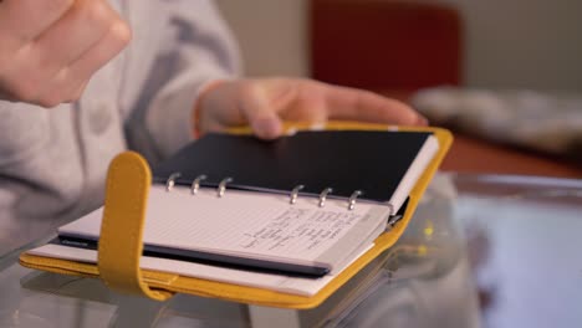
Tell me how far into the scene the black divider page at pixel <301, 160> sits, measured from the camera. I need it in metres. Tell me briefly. Approximately 0.860 m.
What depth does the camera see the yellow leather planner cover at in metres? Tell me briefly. Roughly 0.670 m.
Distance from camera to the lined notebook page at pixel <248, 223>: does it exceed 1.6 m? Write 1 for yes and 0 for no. 0
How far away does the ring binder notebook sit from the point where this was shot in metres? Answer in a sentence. Its depth is about 0.760 m.
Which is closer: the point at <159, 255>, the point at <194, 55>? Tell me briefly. The point at <159, 255>, it seems.
